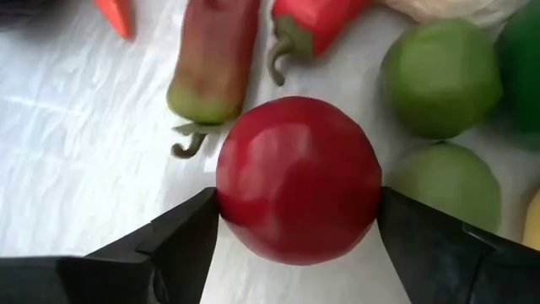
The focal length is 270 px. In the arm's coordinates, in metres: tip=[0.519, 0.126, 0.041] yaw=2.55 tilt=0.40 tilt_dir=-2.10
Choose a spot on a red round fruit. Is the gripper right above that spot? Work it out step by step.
Red round fruit: pixel (295, 177)
Where the gripper would land: (297, 202)
Gap right in the picture ≈ -0.002 m
Gap up in the picture ≈ 0.011 m
Picture right, in the arm's axes = (cos(yaw), sin(yaw)) = (cos(2.55), sin(2.55)) = (-0.830, 0.558)
Picture up, in the arm's axes = (-sin(yaw), cos(yaw)) = (-0.558, -0.830)
Move = gap right × picture right + gap up × picture up = -0.002 × (-0.830, 0.558) + 0.011 × (-0.558, -0.830) = (-0.004, -0.010) m
New position = tip + move = (0.519, 0.126) + (-0.004, -0.010) = (0.515, 0.116) m
Length of the move = √((-0.004)² + (-0.010)²) = 0.011 m
Lined up (within 0.02 m)? 0.011 < 0.02, so yes
